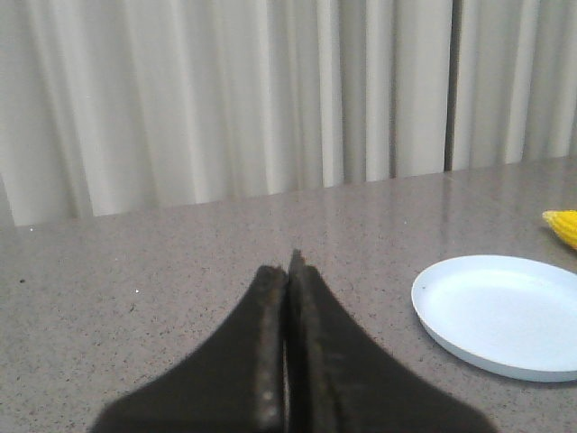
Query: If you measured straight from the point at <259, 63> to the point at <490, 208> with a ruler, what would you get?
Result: 43.7 centimeters.
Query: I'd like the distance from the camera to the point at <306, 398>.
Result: 7.9 centimeters.
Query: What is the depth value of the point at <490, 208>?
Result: 68.4 centimeters.
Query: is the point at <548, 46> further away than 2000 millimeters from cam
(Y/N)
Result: N.
